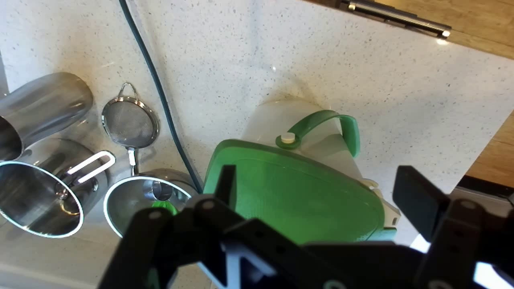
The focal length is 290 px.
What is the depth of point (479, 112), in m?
0.47
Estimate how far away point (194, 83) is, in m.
0.49
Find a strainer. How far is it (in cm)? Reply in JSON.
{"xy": [129, 119], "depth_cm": 52.1}
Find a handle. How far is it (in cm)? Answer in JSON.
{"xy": [102, 153], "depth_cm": 44.1}
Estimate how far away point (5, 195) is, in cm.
54.2
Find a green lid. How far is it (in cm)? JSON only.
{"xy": [311, 202], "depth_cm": 26.2}
